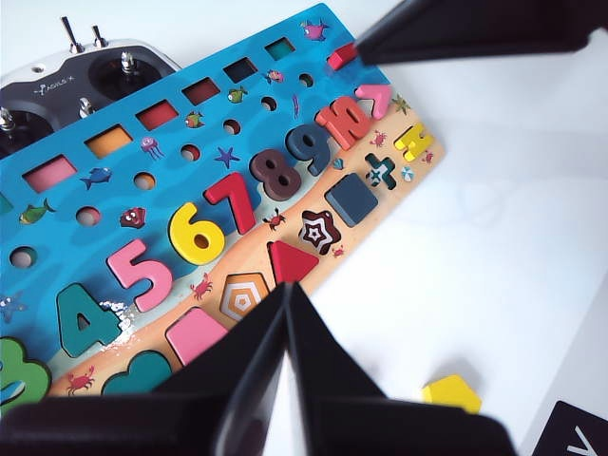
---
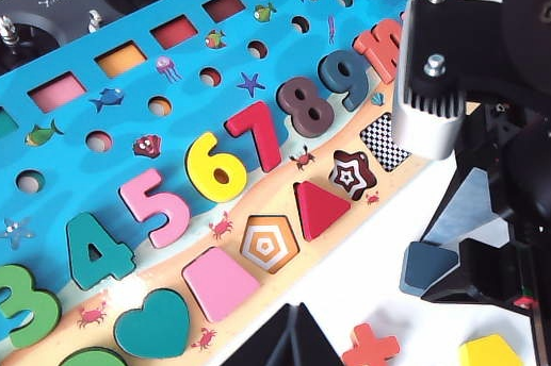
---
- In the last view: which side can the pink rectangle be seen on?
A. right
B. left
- B.
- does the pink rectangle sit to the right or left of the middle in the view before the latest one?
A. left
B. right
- A.
